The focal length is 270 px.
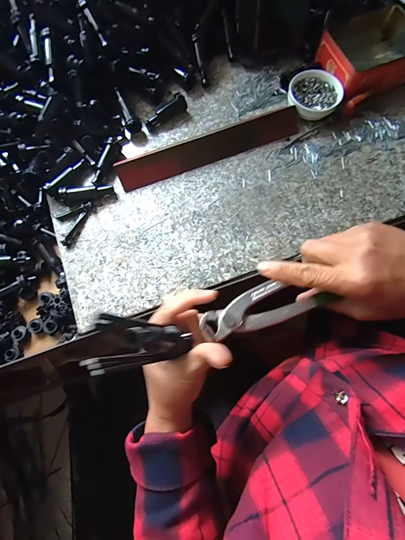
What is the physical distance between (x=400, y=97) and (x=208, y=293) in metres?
0.438

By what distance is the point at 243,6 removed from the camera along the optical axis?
392mm

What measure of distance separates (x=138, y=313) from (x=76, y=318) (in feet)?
0.247

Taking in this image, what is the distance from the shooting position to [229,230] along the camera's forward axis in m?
0.358

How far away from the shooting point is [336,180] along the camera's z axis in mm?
376

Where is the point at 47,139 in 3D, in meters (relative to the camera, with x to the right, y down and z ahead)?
(-0.218, -0.182, 0.384)

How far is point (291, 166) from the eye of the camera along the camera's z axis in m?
0.385

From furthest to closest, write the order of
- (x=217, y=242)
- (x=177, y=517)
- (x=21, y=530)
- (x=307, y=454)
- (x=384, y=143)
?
1. (x=21, y=530)
2. (x=384, y=143)
3. (x=217, y=242)
4. (x=177, y=517)
5. (x=307, y=454)

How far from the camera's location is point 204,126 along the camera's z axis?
0.406 m

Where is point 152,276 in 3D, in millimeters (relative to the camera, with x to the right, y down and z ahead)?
(-63, 8, 342)

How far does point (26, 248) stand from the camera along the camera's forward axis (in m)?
0.365

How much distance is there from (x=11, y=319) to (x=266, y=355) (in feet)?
1.440

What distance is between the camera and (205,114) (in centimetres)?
41.4

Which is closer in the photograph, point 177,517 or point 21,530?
point 177,517

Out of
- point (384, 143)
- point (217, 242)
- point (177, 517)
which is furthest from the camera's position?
point (384, 143)

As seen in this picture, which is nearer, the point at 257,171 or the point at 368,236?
the point at 368,236

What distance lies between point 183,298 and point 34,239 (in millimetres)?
250

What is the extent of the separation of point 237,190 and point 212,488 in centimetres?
34.5

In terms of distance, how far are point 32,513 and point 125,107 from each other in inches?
51.24

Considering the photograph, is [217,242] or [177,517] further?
[217,242]

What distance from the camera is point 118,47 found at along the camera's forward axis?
38.4cm

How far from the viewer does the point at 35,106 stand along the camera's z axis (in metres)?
0.371

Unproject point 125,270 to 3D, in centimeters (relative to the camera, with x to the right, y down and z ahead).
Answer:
(-9.7, 0.0, 34.5)
